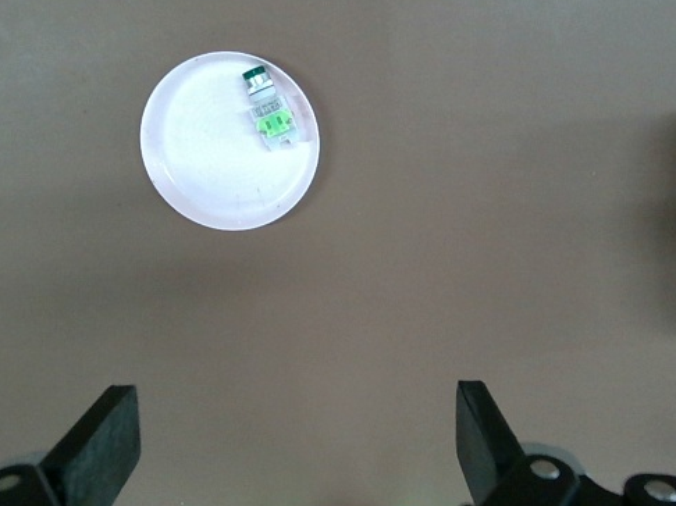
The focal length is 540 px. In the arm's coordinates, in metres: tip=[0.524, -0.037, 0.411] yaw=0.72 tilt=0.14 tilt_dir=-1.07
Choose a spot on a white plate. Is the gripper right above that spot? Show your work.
White plate: pixel (209, 163)
Spot straight below the gripper: (337, 159)
Offset right in the picture: about -0.137 m
Offset up in the picture: about -0.001 m
Picture right, in the arm's axes = (cos(yaw), sin(yaw)) = (cos(0.72), sin(0.72)) = (0.752, 0.659)
Picture up, in the arm's axes = (-sin(yaw), cos(yaw)) = (-0.659, 0.752)
Move = offset right * picture right + offset up * picture up = -0.137 * (0.752, 0.659) + (-0.001) * (-0.659, 0.752) = (-0.102, -0.091) m
New position = tip + move = (0.524, -0.037) + (-0.102, -0.091) = (0.422, -0.128) m
Distance to move = sqrt((-0.102)^2 + (-0.091)^2) = 0.137 m
Lined up (within 0.02 m)? 0.137 >= 0.02, so no
